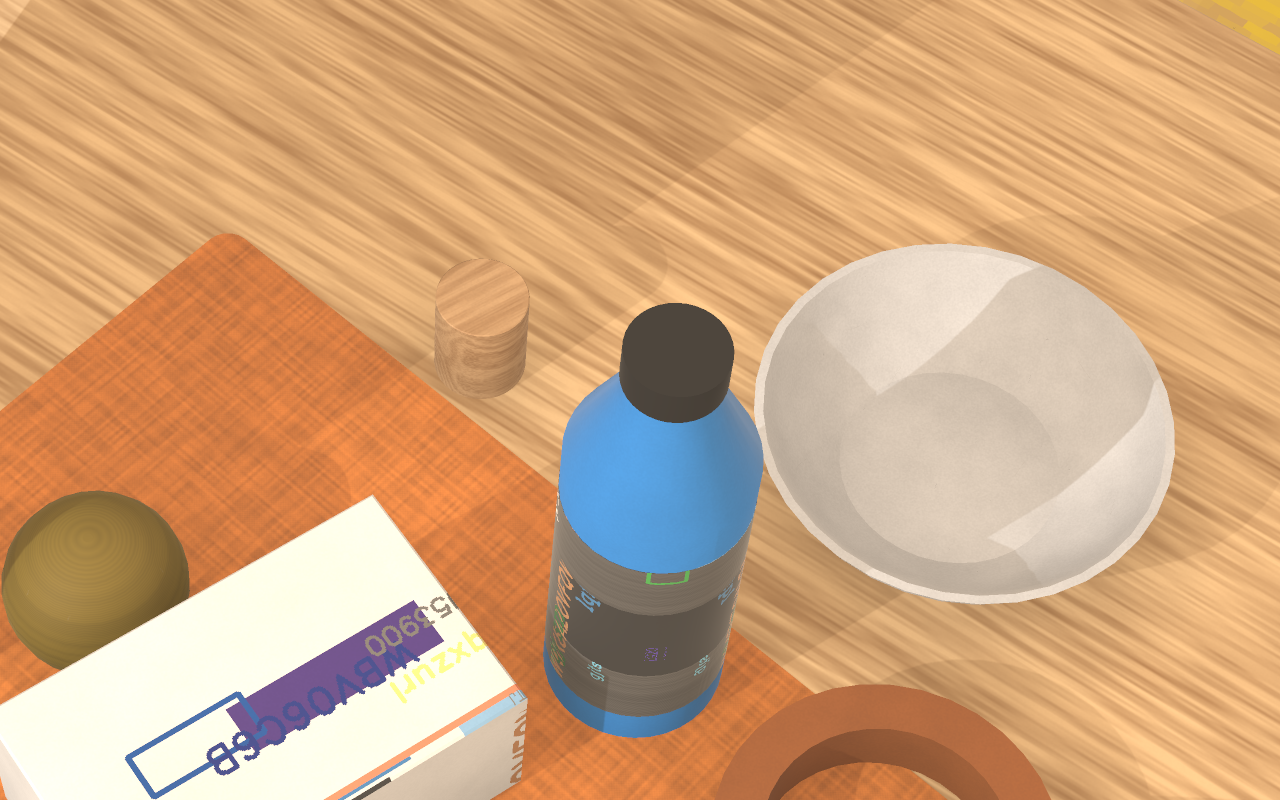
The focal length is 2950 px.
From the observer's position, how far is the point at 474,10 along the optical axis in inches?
42.17

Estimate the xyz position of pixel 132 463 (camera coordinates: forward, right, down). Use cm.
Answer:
(96.0, -16.5, 2.1)

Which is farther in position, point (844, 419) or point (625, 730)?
point (844, 419)

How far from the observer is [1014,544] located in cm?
96.2

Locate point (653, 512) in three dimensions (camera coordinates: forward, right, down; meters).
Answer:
(0.810, 0.004, 0.031)

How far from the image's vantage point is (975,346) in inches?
39.21

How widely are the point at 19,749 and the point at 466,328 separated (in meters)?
0.205

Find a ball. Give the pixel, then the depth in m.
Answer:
(90,574), 0.876 m

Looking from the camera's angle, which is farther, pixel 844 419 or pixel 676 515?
pixel 844 419

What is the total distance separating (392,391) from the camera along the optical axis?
98.1 cm

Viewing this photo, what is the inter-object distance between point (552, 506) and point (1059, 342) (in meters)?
0.179

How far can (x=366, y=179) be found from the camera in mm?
1027

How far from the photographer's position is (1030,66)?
1075mm

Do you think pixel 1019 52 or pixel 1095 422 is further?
pixel 1019 52

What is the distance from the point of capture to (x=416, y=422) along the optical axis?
97.6cm

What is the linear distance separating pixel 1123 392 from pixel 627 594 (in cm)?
21.7

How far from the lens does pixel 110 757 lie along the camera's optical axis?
0.841 m

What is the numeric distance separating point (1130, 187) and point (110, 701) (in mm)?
416

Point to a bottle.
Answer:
[651,529]
